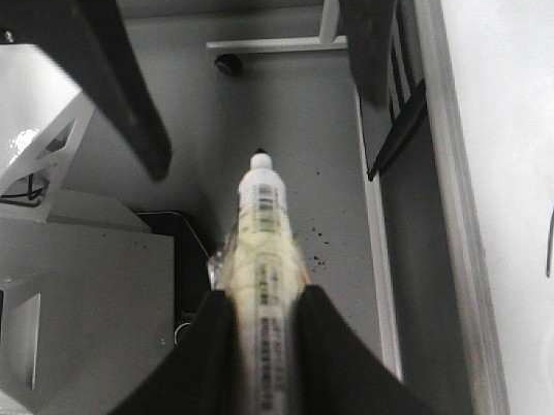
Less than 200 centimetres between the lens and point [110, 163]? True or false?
true
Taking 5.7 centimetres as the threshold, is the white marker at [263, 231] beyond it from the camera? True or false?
true
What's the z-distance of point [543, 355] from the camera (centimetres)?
27.0 centimetres
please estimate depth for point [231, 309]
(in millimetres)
109 millimetres
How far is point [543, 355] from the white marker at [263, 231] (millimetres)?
214 millimetres
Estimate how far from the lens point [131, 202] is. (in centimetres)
120.7 centimetres
